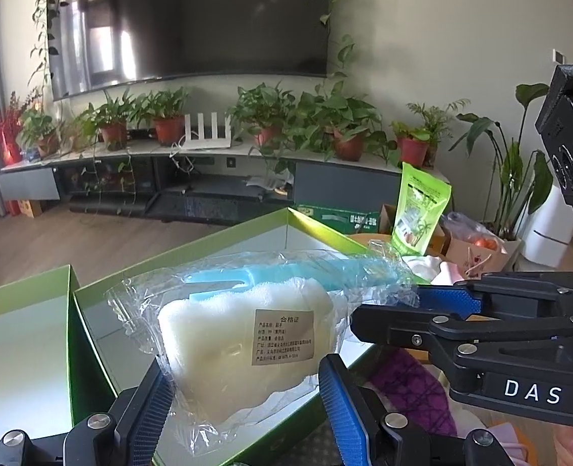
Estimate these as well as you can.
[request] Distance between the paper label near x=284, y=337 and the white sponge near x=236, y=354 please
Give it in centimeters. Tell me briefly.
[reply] 1.8 centimetres
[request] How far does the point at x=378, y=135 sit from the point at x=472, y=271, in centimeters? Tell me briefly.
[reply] Best guess: 68.8 centimetres.
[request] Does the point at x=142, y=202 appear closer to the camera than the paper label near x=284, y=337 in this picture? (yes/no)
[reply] no
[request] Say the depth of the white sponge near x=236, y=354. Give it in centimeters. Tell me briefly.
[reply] Approximately 9.4 centimetres.
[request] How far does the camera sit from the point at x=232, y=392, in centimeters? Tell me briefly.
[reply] I'd say 9.2 centimetres.
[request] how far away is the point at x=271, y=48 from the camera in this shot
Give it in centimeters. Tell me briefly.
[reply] Its depth is about 126.4 centimetres.
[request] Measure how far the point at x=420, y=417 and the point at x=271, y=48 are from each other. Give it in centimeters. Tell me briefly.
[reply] Close to 146.6 centimetres.
